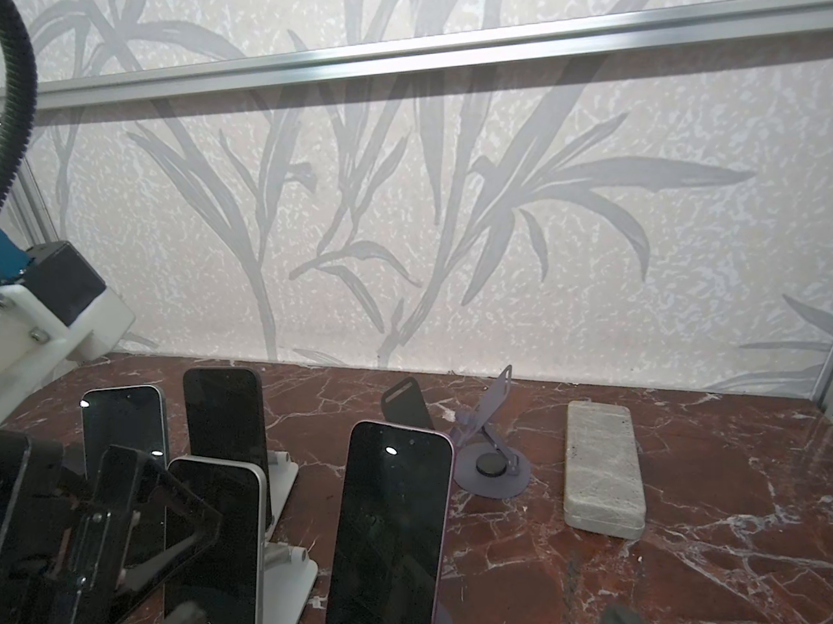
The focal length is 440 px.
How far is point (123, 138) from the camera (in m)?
0.665
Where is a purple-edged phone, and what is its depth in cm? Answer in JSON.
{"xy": [400, 462], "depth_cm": 27.7}
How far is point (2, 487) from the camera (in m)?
0.158
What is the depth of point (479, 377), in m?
0.643
